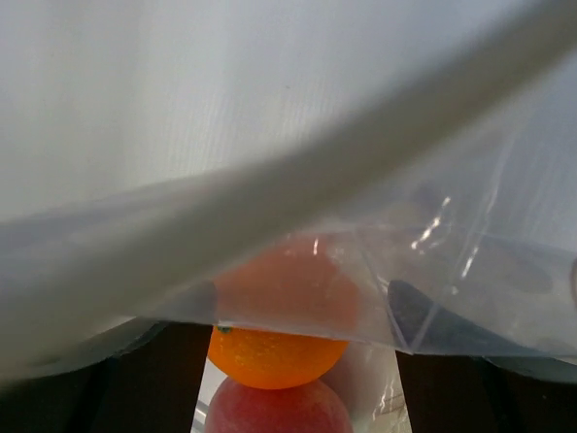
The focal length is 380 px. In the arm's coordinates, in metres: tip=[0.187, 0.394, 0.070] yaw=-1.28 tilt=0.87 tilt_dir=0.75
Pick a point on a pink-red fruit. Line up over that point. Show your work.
Pink-red fruit: at (282, 422)
Spot straight below the gripper: (351, 264)
Error right in the image ≈ -0.007 m
Error up in the image ≈ -0.058 m
Image right, in the arm's axes = (cos(yaw), sin(yaw)) = (cos(-1.28), sin(-1.28)) = (0.287, -0.958)
Image up, in the arm's axes = (-sin(yaw), cos(yaw)) = (0.958, 0.287)
Move = error right × image right + error up × image up = -0.007 × (0.287, -0.958) + (-0.058) × (0.958, 0.287) = (-0.058, -0.010) m
Target = tip + move = (0.187, 0.394) + (-0.058, -0.010) = (0.129, 0.384) m
Distance to move = √((-0.058)² + (-0.010)²) = 0.059 m
Lined up before the move (within 0.02 m)? 0.059 ≥ 0.02, so no
